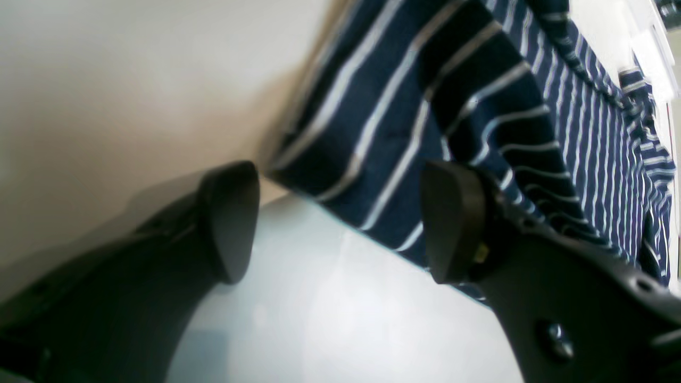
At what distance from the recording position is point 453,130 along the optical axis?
168 millimetres

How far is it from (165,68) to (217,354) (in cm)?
9.9

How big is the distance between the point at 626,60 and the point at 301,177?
1.691 feet

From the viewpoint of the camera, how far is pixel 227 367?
99 mm

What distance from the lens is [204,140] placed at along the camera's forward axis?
0.102 meters

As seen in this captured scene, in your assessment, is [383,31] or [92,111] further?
[383,31]

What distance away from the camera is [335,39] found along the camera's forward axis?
0.134 m

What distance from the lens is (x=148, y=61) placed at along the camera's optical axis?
0.096 meters

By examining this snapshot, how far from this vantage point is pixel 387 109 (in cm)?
14.2

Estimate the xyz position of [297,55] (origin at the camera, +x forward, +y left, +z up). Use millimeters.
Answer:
(126, 21, 61)

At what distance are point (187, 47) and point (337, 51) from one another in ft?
0.204

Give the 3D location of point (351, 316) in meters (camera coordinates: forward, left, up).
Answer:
(0.127, -0.002, -0.054)

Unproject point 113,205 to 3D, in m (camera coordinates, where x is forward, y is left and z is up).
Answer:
(0.087, 0.070, -0.003)

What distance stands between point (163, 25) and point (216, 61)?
19 mm

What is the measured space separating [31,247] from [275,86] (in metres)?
0.091

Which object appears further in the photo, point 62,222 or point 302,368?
point 302,368

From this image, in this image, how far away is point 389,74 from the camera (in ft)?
0.477

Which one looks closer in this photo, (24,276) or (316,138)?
(24,276)

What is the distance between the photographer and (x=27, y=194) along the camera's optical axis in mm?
77

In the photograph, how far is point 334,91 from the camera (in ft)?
0.415
